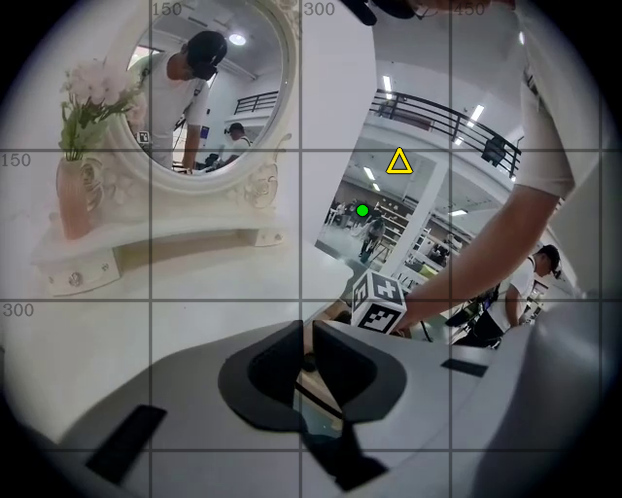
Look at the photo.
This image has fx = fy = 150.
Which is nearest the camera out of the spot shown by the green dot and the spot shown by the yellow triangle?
spot shown by the yellow triangle
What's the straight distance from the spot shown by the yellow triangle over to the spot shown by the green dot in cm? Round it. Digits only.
173
